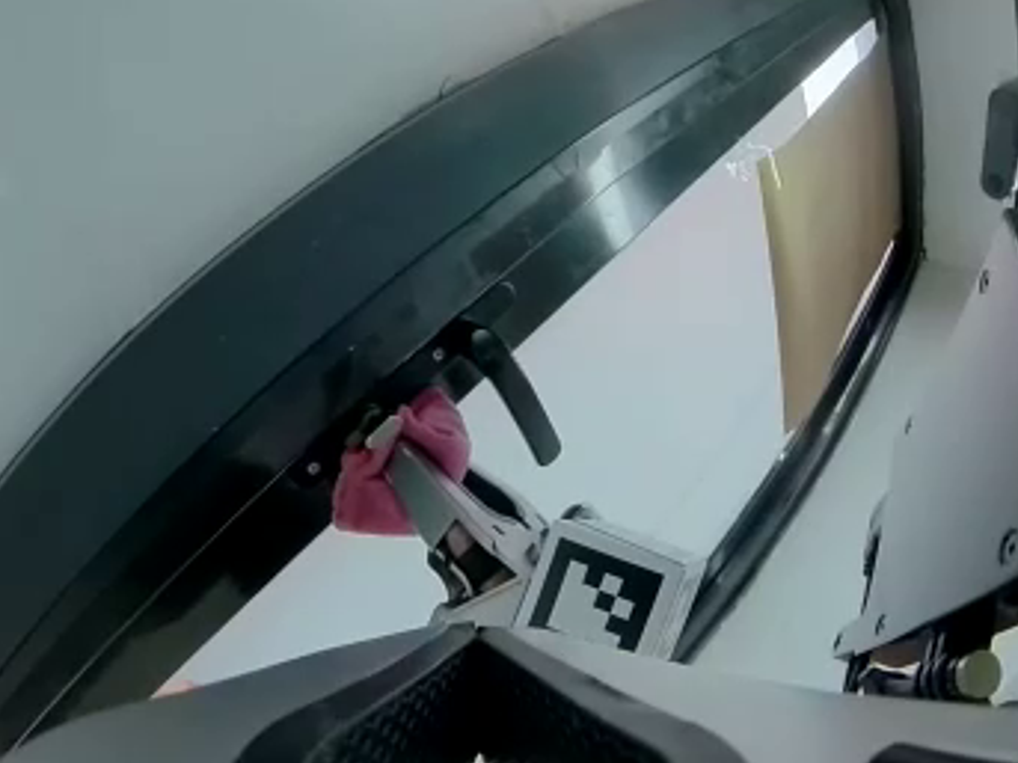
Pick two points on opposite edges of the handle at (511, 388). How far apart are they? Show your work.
Actual size ≈ 9.3 cm
Endpoints: (472, 331), (558, 456)
Size in pixels = √((558 − 472)² + (456 − 331)²) = 152 px
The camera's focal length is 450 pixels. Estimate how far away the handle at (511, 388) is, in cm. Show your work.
Depth = focal length × actual size ÷ size in pixels = 450 × 9.3 ÷ 152 = 27.5 cm
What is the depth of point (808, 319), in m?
0.553
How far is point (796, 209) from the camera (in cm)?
45.1
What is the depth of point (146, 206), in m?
0.171
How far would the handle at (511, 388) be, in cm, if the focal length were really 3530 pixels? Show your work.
Depth = focal length × actual size ÷ size in pixels = 3530 × 9.3 ÷ 152 = 216.0 cm
